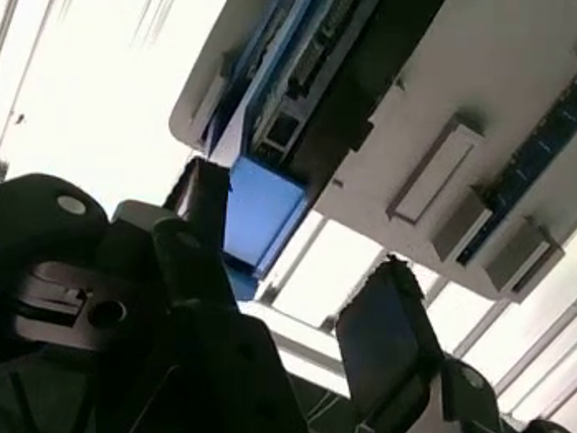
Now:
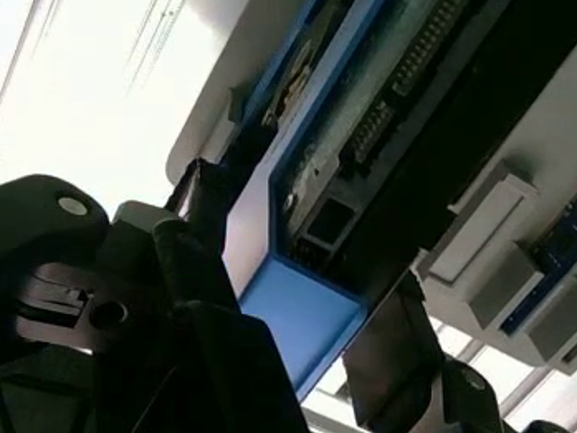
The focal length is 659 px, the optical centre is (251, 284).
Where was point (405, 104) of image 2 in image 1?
[331, 42]
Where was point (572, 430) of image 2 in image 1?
[530, 361]
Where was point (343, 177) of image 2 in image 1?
[290, 96]
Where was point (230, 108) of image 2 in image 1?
[222, 67]
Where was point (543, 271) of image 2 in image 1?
[491, 209]
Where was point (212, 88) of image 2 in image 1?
[207, 53]
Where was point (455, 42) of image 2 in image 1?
out of view
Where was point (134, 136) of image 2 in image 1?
[141, 96]
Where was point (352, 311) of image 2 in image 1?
[299, 195]
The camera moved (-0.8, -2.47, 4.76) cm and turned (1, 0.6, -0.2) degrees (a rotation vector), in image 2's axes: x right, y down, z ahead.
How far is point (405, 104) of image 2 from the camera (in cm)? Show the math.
Match in image 1: (331, 42)
Lens distortion: small
With the camera's turn undone = (331, 42) rotated by (-1, -0.6, 0.2) degrees = (324, 56)
Shift in x = 324 - 405 = -81 px
Pixels from centre = 324 - 251 = 73 px
Depth = (focal length * move right - pixels from centre * move ahead) / shift = (659 * (-0.8) - 73 * 4.76) / (-81) = (-527.2 - 347.48) / (-81) = -874.68 / (-81) = 10.8 cm
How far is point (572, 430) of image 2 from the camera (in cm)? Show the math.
Match in image 1: (530, 361)
Lens distortion: small
With the camera's turn undone = (530, 361) rotated by (-1, -0.6, 0.2) degrees = (522, 373)
Shift in y = 373 - 430 = -57 px
Pixels from centre = 373 - 284 = 89 px
Depth = (focal length * move down - pixels from centre * move ahead) / shift = (659 * (-2.47) - 89 * 4.76) / (-57) = (-1627.73 - 423.64) / (-57) = -2051.37 / (-57) = 36.0 cm
